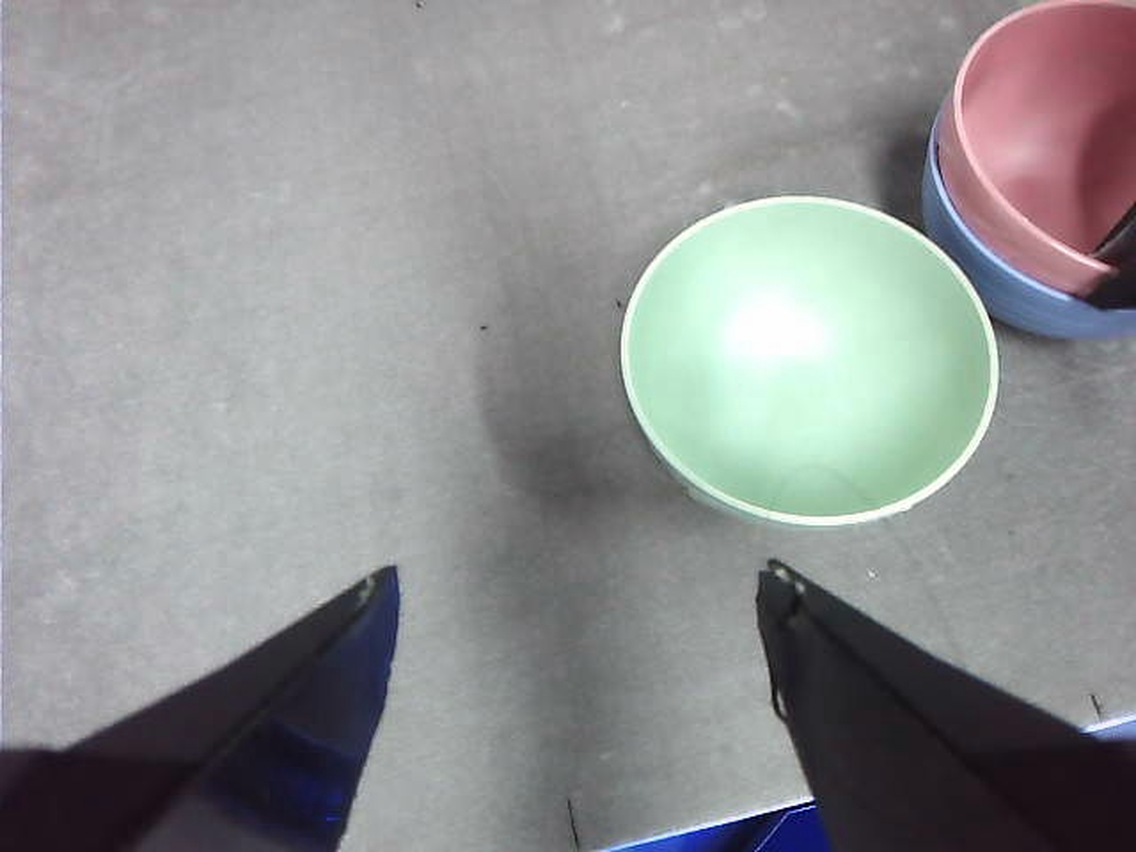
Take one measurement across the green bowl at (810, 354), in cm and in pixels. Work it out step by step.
True size ~ 14.7 cm
Edges: (622, 361), (996, 361)
Size in pixels = 996 - 622 = 374 px
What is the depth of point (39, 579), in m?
0.394
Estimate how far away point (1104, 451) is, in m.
0.376
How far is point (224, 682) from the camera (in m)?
0.092
